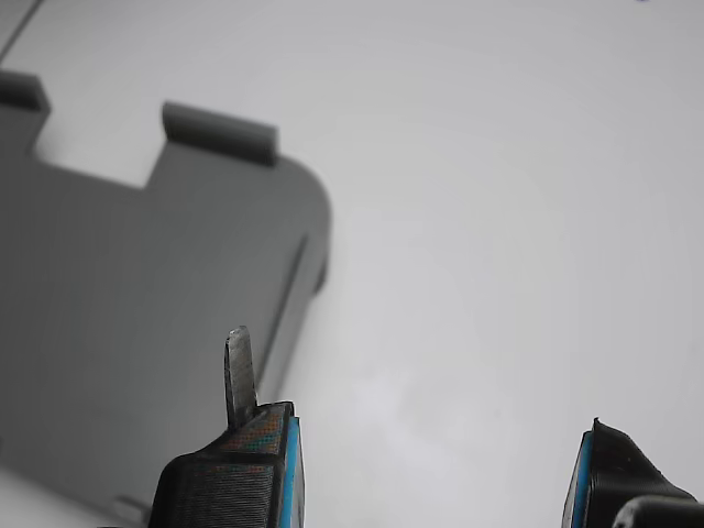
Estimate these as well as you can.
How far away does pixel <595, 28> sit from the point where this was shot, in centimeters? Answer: about 45.3 centimeters
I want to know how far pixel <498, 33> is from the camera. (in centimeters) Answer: about 44.2 centimeters
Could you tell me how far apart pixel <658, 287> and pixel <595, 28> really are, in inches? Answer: about 7.3 inches
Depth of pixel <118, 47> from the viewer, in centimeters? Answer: about 41.8 centimeters
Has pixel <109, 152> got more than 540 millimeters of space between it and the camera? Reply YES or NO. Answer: NO
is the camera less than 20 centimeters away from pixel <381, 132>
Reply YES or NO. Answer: NO
